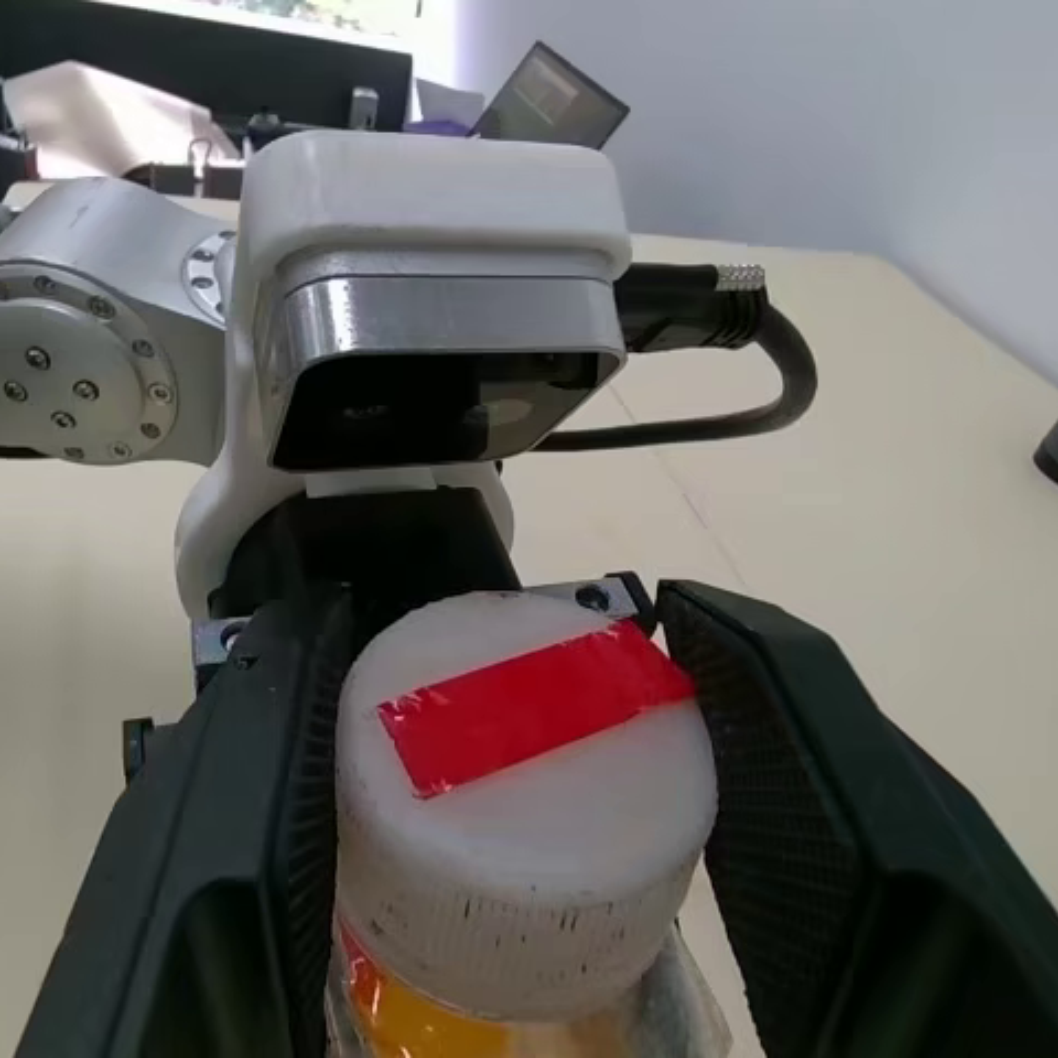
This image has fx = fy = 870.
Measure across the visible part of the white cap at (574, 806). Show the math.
Physical span ≈ 3.5 cm
Edge pixels: (338, 806), (715, 806)
Span in the image = 715 - 338 = 377 px
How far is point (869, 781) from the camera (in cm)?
6.4
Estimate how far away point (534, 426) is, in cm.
12.0
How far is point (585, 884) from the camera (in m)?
0.073
